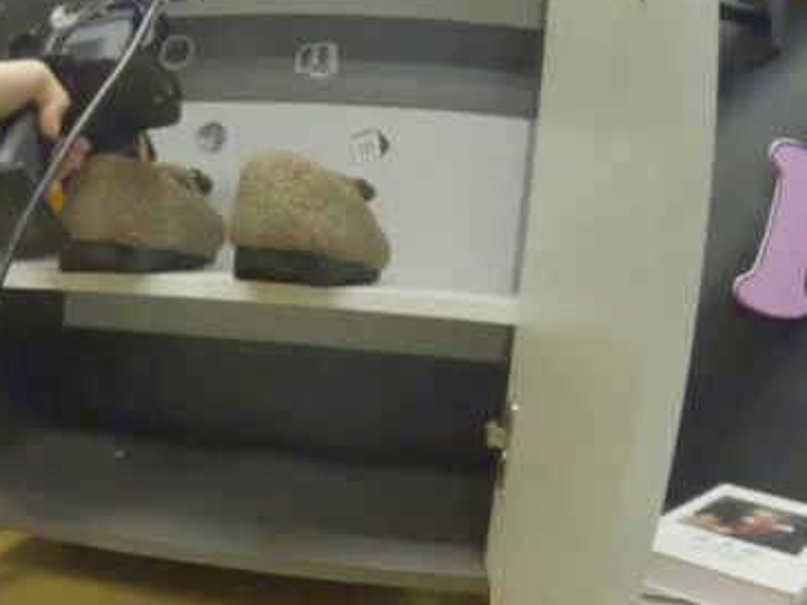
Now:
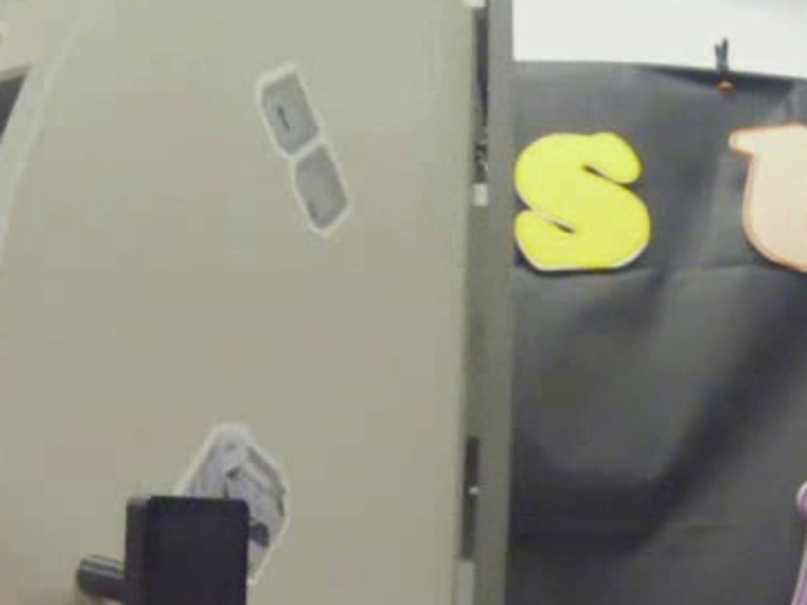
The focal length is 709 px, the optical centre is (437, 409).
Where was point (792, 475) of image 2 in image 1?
[765, 137]
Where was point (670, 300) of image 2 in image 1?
out of view
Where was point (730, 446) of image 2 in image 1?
hidden
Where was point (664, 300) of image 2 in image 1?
out of view
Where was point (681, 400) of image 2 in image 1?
hidden
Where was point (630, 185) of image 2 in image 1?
out of view
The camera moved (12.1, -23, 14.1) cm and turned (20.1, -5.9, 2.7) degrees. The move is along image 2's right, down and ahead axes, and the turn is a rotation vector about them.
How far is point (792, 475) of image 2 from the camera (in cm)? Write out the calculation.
Same point in image 1: (765, 137)
Lens distortion: too large to triangulate
Depth by eye: about 79.1 cm
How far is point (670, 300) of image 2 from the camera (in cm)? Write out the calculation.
Same point in image 1: out of view, so can't triangulate
Depth by eye: about 85.9 cm
